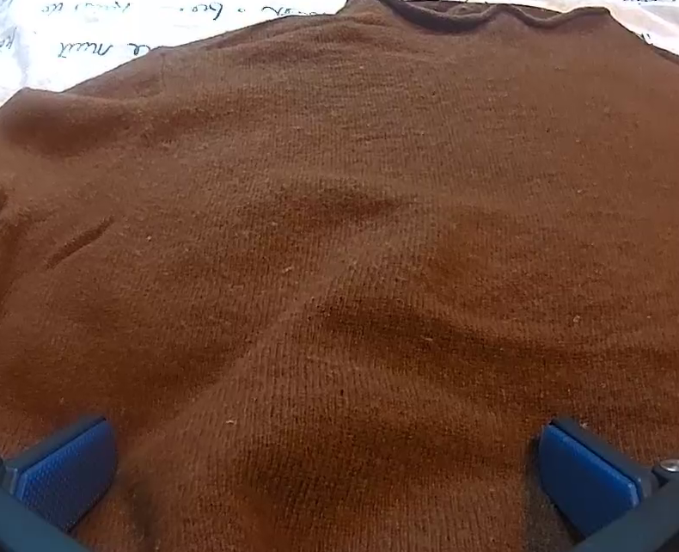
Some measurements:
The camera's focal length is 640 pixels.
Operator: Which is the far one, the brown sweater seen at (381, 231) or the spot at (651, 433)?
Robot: brown sweater seen at (381, 231)
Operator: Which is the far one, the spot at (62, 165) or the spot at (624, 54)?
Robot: spot at (624, 54)
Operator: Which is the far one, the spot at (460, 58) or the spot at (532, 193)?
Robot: spot at (460, 58)
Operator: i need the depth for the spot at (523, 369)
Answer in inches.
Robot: 6.0
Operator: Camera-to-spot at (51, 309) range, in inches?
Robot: 6.4
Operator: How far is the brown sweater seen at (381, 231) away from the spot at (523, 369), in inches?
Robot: 2.3
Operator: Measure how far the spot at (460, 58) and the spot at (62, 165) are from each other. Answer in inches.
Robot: 7.6
